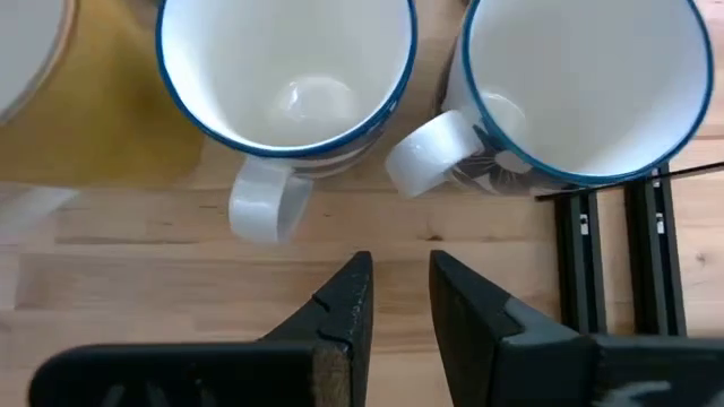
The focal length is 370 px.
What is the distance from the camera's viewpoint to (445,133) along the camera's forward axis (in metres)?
0.123

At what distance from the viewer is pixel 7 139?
10.3cm

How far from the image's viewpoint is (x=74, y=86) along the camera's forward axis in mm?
109

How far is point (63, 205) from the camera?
254 mm

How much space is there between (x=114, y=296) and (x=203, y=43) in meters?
0.207

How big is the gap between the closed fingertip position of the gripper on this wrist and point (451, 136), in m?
0.047

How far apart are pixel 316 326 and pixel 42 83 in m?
0.104

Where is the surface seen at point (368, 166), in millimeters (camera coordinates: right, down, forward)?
(0, -27, 266)

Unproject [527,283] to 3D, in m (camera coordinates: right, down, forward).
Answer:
(0.114, 0.057, 0.262)

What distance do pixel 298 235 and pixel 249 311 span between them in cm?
6.2

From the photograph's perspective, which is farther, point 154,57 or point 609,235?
point 609,235

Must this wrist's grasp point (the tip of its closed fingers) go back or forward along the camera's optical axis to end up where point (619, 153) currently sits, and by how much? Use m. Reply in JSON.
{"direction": "forward", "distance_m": 0.024}

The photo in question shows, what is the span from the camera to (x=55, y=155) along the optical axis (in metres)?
0.123

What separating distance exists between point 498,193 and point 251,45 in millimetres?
125

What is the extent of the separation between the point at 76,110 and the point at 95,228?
0.578 ft

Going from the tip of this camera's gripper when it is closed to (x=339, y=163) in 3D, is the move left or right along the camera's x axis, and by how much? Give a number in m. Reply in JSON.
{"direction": "left", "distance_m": 0.022}

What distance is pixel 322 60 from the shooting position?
20.2cm

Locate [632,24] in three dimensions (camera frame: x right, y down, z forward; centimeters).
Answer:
(9.7, -6.6, 13.3)

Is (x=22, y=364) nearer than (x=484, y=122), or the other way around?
(x=484, y=122)

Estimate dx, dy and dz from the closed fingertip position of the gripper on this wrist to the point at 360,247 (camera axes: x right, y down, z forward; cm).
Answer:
(-1.7, 1.2, 15.1)

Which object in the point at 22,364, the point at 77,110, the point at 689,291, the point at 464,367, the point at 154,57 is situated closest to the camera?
the point at 464,367

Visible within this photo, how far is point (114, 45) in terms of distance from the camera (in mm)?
122

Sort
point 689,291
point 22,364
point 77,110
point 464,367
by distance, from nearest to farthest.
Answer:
1. point 464,367
2. point 77,110
3. point 22,364
4. point 689,291

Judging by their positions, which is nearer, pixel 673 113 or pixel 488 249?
pixel 673 113

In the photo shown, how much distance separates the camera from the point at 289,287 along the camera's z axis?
0.837 ft

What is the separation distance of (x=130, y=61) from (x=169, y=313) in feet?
0.592

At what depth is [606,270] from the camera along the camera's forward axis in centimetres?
26.0
